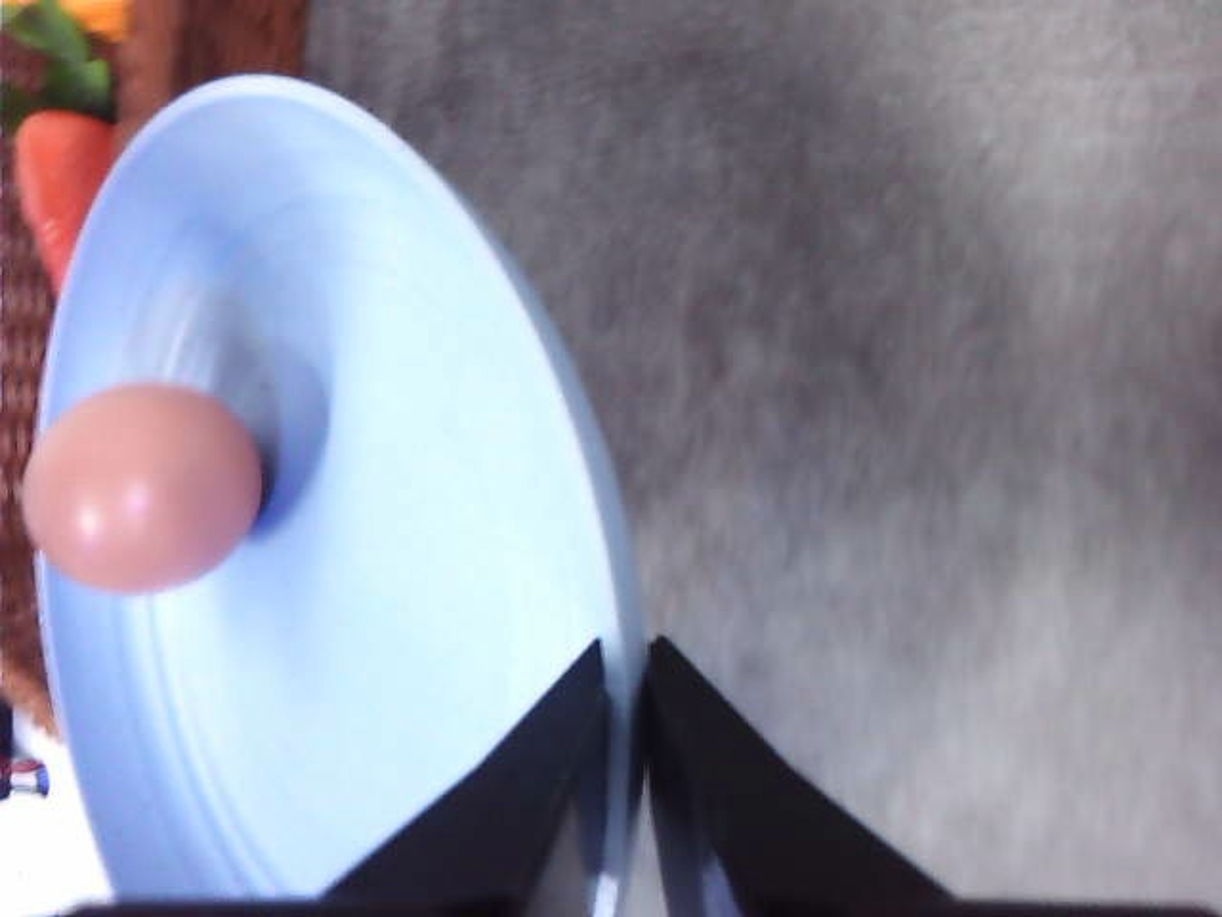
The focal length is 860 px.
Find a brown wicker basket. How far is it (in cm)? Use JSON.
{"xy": [184, 42], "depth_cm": 22.7}
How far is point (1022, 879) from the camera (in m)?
0.157
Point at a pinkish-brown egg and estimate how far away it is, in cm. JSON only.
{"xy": [142, 488], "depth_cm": 17.0}
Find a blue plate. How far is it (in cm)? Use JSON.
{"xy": [264, 715], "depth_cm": 20.2}
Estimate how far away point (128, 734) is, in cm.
21.8
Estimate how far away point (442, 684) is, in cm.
16.6
